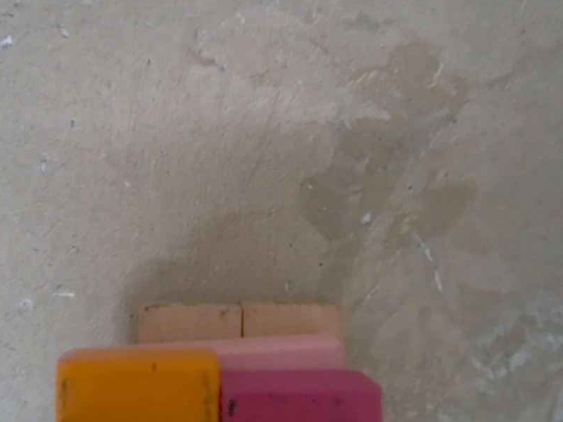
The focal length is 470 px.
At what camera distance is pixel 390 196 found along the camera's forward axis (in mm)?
137

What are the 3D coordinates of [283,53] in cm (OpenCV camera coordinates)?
(0.0, -4.1, 13.6)

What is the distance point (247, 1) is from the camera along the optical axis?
0.447 feet

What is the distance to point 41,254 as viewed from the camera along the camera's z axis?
120mm

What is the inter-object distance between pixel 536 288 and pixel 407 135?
0.05 meters

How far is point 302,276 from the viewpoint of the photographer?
0.13 meters

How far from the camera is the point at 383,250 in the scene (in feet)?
0.44

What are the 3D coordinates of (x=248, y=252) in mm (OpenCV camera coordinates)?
(-10, 11, 129)

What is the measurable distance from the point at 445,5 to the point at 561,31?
1.37 inches

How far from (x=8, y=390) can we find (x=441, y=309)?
118 millimetres

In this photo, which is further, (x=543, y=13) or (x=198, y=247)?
(x=543, y=13)

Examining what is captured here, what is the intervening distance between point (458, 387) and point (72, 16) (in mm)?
142

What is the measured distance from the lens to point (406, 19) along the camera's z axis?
143 millimetres

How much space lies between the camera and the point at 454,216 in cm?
13.9

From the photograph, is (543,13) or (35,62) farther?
(543,13)

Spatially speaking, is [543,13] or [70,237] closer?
[70,237]

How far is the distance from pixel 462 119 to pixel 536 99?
0.89 inches

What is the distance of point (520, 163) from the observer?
144mm

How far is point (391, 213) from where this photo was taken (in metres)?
0.14

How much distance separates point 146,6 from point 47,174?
0.05 metres

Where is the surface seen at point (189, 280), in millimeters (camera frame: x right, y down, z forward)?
(-25, 18, 125)
